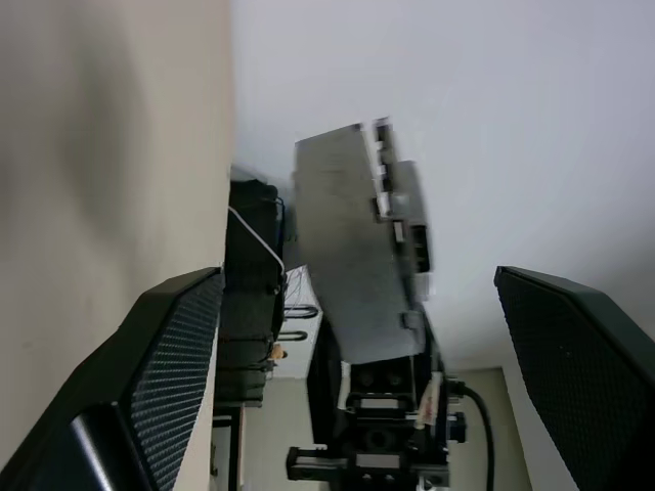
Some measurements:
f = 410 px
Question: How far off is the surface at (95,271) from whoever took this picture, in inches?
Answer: Approximately 7.1 inches.

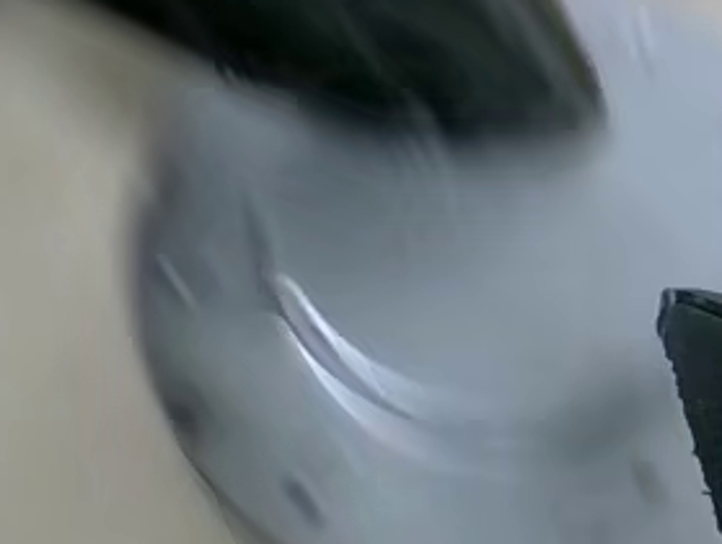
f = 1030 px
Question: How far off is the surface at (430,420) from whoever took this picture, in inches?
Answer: Approximately 4.9 inches.

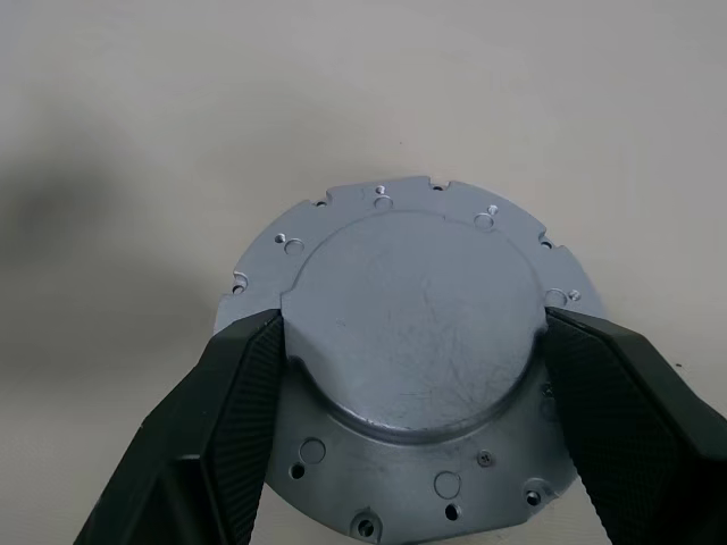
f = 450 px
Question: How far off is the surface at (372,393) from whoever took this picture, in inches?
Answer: Approximately 3.4 inches.

